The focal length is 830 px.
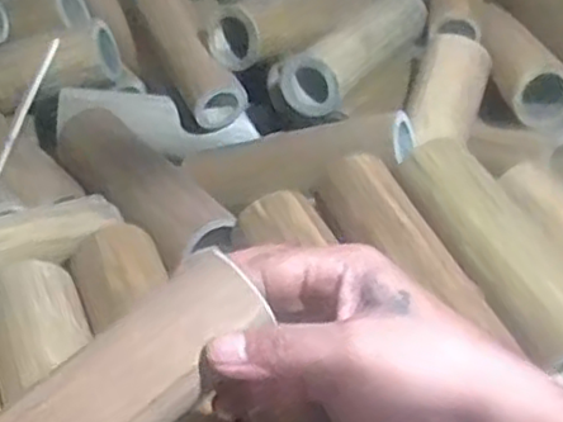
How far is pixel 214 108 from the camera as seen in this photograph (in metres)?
0.690

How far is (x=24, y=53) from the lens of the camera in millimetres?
732

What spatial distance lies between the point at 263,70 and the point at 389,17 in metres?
0.115

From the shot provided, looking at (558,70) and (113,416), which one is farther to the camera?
(558,70)

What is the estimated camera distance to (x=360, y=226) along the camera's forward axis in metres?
0.487

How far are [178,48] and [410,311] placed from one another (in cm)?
42.9

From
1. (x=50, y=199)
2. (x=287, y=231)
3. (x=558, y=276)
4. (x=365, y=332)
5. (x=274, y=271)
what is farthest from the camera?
(x=50, y=199)

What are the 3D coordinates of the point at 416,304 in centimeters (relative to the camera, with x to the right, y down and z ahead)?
(5.6, 3.9, 34.0)

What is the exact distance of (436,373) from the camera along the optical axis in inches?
12.92

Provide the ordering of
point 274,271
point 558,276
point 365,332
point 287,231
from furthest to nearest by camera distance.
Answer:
point 558,276, point 287,231, point 274,271, point 365,332

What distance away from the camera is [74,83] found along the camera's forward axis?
71.3 centimetres

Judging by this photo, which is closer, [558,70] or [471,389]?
[471,389]

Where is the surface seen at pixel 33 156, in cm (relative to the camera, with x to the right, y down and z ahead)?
(-19.1, -4.2, 64.2)

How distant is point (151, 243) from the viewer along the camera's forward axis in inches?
20.31

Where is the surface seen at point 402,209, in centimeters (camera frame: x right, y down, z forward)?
(7.2, -0.1, 48.9)

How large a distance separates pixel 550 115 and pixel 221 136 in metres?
0.269

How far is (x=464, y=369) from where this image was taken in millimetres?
330

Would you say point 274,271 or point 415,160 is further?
point 415,160

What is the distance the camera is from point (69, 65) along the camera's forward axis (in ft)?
2.341

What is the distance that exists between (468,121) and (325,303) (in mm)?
369

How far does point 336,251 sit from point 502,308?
14.4cm

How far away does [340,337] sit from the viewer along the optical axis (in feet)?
1.053

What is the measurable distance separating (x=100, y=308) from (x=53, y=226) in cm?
9.7
